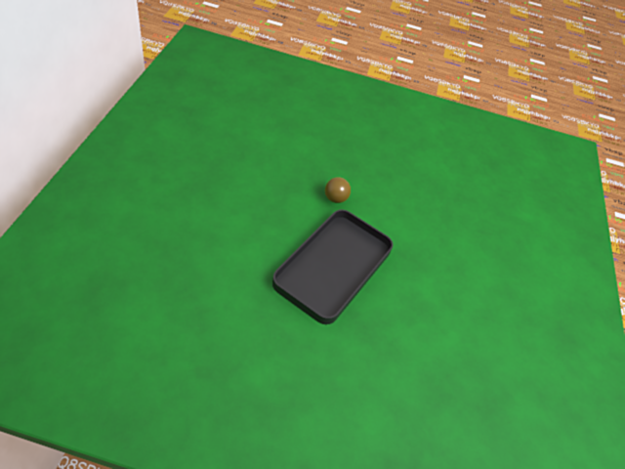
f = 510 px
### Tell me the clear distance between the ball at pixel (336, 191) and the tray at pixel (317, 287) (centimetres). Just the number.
1.7

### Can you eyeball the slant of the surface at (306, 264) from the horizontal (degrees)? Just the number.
0

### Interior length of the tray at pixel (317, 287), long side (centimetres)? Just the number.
16.9

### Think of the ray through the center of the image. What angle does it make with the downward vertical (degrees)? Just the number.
39

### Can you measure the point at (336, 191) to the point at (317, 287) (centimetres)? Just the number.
15.8

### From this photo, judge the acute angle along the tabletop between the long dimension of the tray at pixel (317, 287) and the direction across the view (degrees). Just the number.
54

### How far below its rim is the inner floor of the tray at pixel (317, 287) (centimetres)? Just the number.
1.5

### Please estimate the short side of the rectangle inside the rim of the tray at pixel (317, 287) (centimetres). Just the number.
9.7

